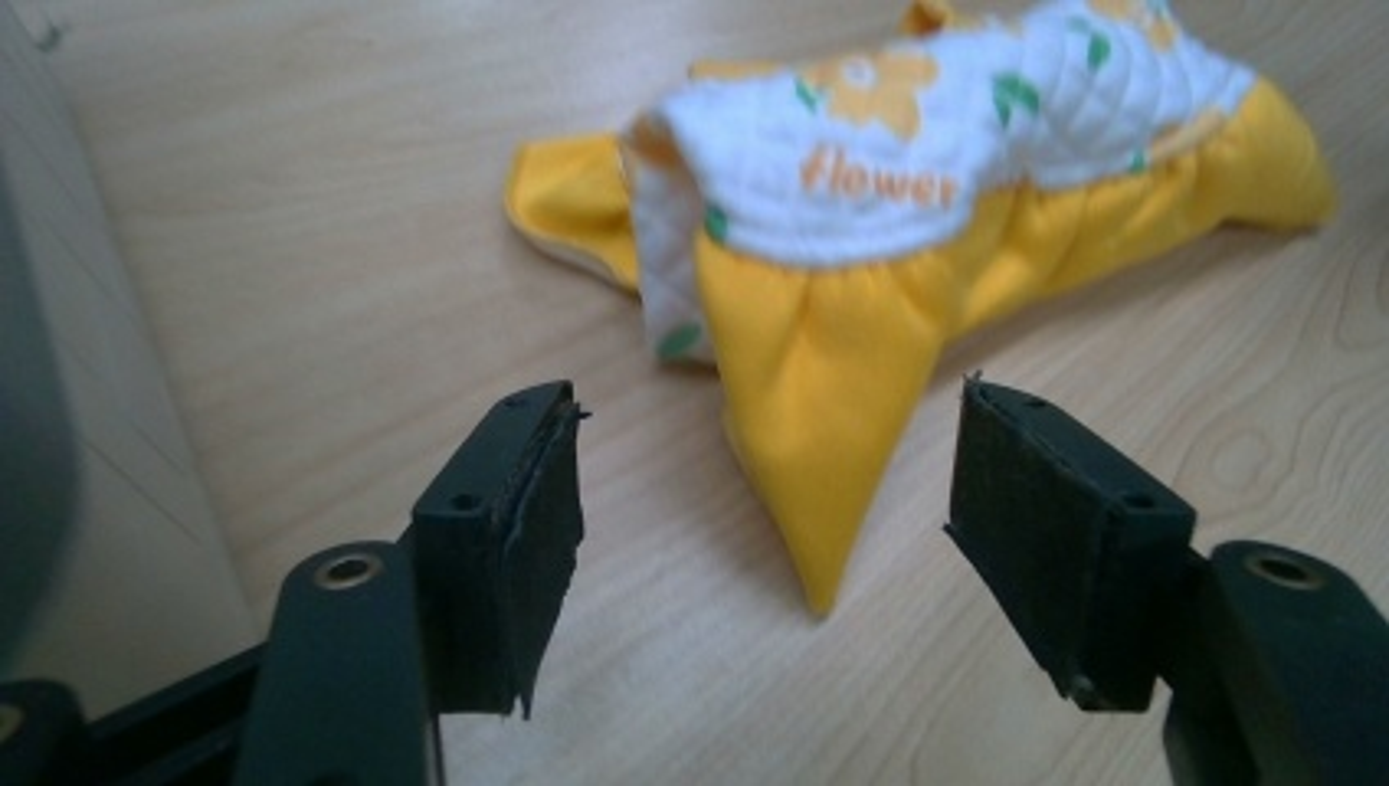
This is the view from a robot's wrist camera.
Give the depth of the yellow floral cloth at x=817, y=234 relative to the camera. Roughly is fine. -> 0.14 m.
